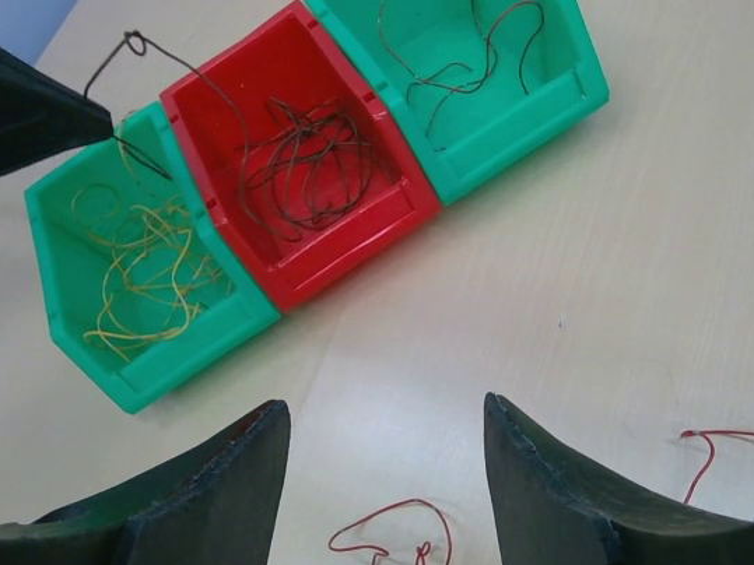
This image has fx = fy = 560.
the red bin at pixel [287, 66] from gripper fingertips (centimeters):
33.6
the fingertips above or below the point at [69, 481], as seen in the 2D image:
above
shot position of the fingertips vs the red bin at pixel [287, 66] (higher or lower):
lower
